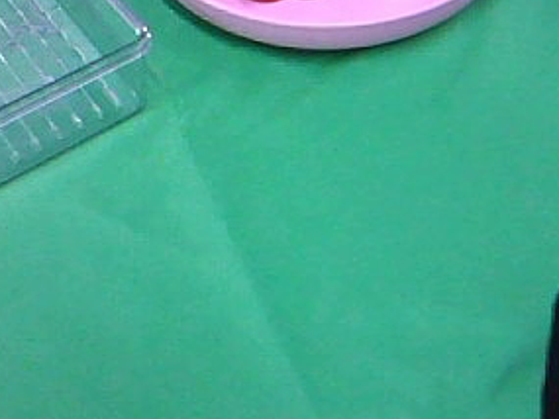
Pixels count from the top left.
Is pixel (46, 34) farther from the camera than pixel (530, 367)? Yes
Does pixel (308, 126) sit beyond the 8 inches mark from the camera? Yes
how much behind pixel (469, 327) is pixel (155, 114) 2.4 inches
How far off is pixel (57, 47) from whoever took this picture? 19.1 inches
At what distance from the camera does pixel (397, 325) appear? 15.8 inches
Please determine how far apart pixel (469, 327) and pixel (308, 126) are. 4.8 inches
